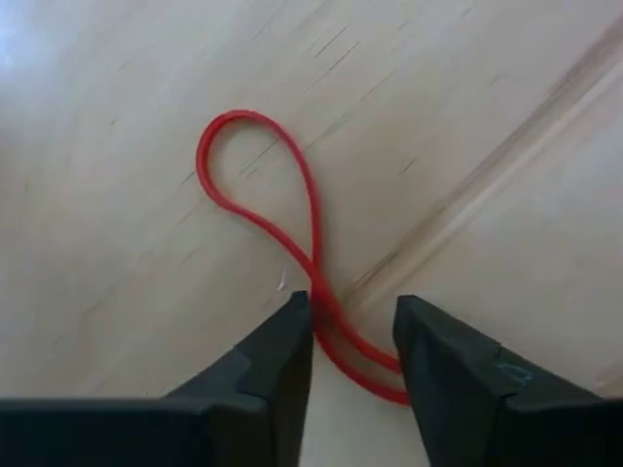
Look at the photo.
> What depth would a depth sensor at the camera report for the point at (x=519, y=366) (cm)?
6.7cm.
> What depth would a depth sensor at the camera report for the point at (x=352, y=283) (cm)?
10.8cm.
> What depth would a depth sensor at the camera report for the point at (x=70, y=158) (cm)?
12.2cm.
